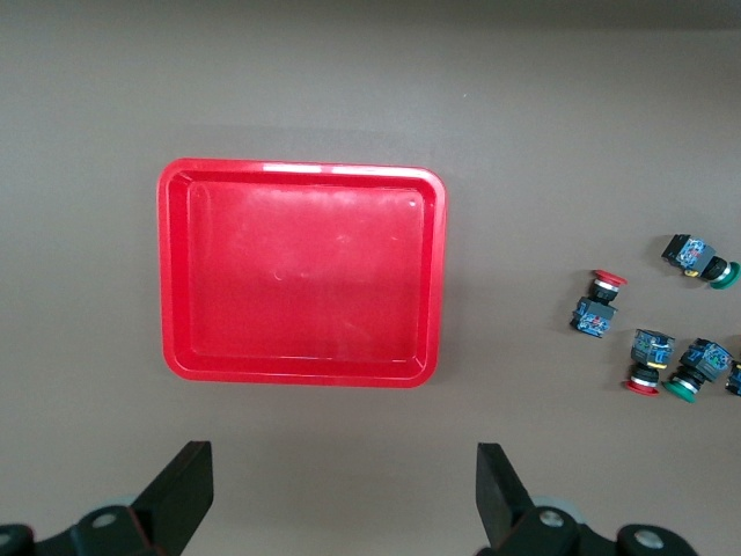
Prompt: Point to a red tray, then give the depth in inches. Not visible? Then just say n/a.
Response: (x=301, y=271), 21.8 inches

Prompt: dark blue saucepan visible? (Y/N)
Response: N

